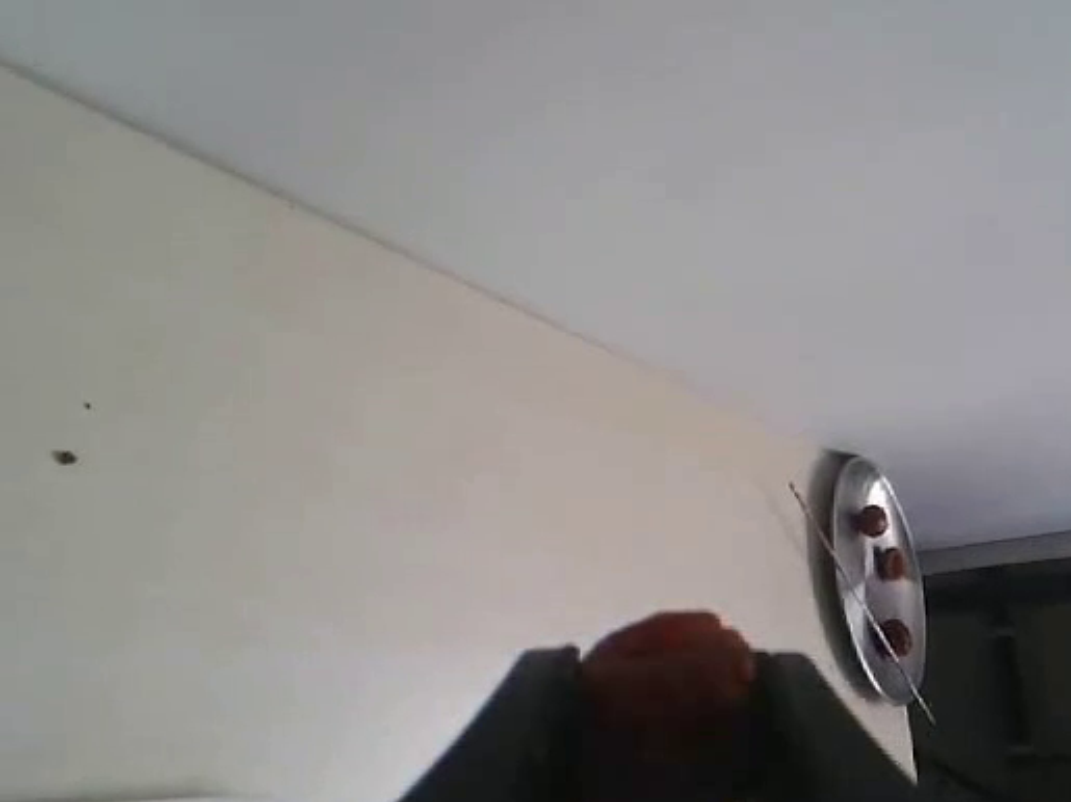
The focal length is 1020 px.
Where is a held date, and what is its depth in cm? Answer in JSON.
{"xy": [666, 728], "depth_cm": 10.4}
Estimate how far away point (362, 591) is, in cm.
38.5
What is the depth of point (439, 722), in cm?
40.6
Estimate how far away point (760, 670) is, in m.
0.11
